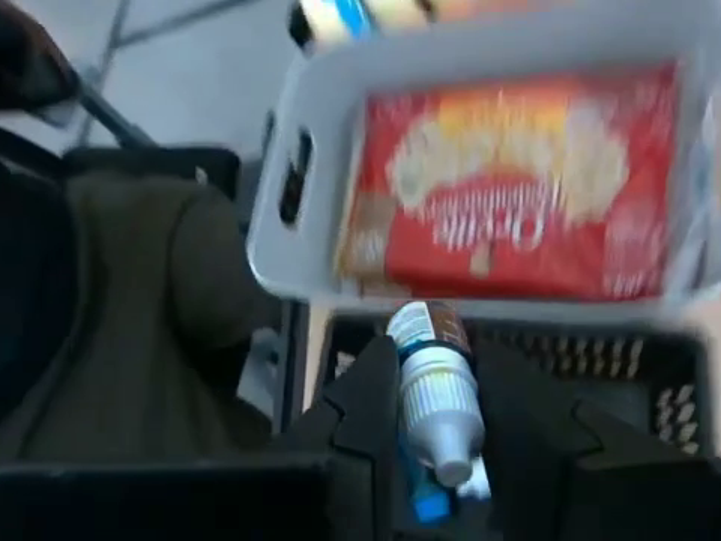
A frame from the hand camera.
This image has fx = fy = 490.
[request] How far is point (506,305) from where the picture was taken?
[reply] 195 mm
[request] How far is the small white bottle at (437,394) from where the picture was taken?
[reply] 84 mm
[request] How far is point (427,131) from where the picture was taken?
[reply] 247 mm
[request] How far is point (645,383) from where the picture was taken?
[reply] 208 mm
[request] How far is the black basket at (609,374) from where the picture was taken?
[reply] 211 mm
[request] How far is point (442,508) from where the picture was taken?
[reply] 223 mm
